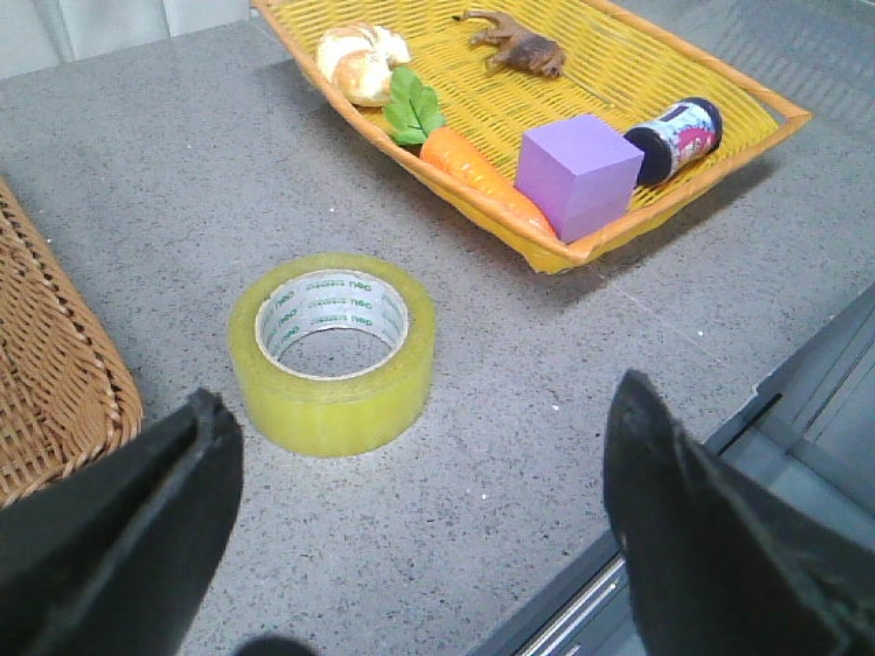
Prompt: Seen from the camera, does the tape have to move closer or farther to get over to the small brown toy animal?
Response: farther

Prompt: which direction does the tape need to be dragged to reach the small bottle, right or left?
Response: right

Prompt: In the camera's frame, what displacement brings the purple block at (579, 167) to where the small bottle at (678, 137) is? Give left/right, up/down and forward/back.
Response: 8.9 cm right, then 3.6 cm up, then 7.1 cm forward

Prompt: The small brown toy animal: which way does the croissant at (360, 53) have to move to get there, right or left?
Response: right

